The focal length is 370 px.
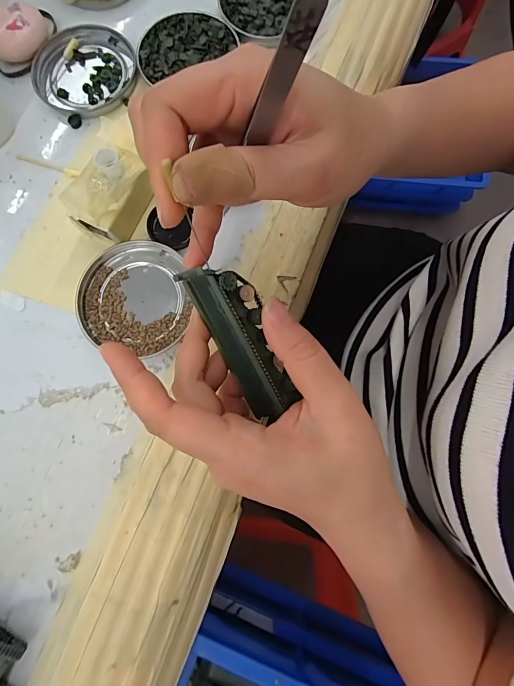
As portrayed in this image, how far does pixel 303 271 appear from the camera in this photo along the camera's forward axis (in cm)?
25.8

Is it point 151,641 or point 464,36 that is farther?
point 464,36

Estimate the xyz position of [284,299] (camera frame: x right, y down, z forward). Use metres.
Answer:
(0.019, -0.032, 0.257)

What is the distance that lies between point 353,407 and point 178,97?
0.14m

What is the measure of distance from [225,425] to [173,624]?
0.478ft

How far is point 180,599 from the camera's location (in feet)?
0.78

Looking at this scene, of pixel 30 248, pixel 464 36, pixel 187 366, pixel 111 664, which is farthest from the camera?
pixel 464 36

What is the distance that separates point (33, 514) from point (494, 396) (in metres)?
0.27

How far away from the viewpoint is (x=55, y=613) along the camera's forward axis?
23.9cm

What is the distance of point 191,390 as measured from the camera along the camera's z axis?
0.622 feet

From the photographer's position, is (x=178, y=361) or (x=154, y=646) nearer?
(x=178, y=361)

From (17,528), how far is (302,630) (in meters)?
0.30

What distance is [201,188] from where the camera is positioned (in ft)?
0.43

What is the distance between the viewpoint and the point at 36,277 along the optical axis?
0.846 ft

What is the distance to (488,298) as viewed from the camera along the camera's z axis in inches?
8.29

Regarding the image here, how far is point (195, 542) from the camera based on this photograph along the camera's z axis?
23.9cm

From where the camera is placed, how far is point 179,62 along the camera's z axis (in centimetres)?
26.8

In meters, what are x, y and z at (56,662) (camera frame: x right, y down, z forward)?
(-0.113, 0.176, 0.234)

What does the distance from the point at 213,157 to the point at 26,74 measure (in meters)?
0.26

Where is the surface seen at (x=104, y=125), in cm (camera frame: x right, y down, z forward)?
(-10.4, -14.8, 23.5)

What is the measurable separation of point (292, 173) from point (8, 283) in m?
0.22

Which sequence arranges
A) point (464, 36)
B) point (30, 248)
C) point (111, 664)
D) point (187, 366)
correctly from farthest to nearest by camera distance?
point (464, 36) > point (30, 248) > point (111, 664) > point (187, 366)

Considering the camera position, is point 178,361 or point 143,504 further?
point 143,504
